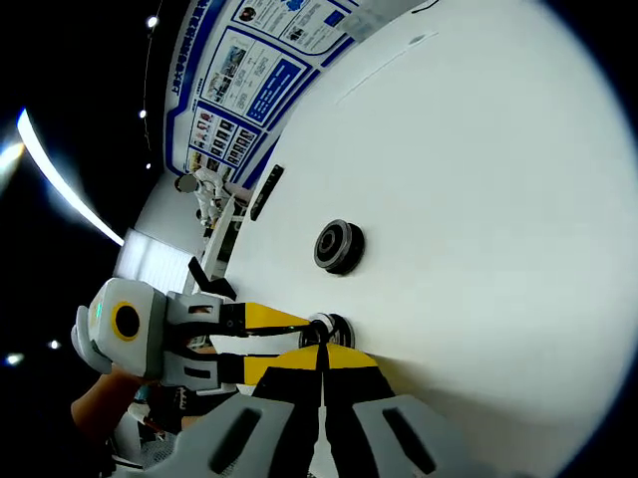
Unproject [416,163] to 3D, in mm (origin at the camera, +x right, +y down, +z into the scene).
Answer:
(73, -65, 145)

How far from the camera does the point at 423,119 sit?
0.502 feet

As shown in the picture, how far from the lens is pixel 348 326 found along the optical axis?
13.7cm

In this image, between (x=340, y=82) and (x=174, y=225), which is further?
(x=174, y=225)

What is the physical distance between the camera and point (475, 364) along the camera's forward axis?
66 millimetres

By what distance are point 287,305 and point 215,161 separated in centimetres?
365.1

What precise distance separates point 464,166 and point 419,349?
115mm

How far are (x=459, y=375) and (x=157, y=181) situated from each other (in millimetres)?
4965

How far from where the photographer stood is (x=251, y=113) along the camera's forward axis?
84.38 inches

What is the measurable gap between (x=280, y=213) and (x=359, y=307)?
269 mm

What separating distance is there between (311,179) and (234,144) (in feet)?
9.930

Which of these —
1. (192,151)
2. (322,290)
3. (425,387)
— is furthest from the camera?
(192,151)

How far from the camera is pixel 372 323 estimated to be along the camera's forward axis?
0.418 feet

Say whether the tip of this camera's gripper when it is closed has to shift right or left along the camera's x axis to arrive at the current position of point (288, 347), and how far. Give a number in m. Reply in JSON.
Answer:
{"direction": "left", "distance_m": 0.038}

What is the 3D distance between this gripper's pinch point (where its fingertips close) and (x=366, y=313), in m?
0.032

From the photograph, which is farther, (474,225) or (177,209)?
(177,209)

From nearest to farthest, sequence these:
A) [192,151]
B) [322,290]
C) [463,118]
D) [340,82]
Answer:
[463,118], [322,290], [340,82], [192,151]

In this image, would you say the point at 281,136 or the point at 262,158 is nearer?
the point at 281,136

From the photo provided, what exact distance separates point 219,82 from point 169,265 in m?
3.178

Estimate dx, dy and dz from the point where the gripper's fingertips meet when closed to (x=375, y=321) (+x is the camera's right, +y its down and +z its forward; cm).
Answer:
(2.9, -1.4, 0.0)

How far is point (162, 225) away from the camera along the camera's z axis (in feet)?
10.604

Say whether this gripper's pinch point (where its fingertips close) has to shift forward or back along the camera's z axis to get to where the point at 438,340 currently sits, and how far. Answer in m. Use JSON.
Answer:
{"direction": "back", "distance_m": 0.037}

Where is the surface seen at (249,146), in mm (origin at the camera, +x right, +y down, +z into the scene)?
(-1065, -1455, 2691)

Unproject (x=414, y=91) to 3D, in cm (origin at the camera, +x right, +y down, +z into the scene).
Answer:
(10.5, -18.0, 17.8)

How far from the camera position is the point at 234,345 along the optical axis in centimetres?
32.9

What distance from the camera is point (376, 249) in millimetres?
151

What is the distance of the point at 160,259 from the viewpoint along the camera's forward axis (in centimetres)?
309.6
